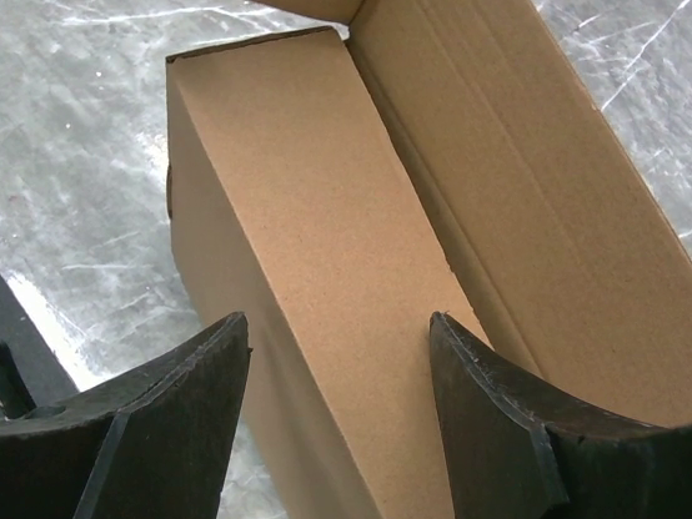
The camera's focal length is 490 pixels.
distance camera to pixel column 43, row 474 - 5.4 cm
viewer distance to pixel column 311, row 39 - 16.9 cm
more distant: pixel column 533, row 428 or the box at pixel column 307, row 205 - the box at pixel column 307, row 205
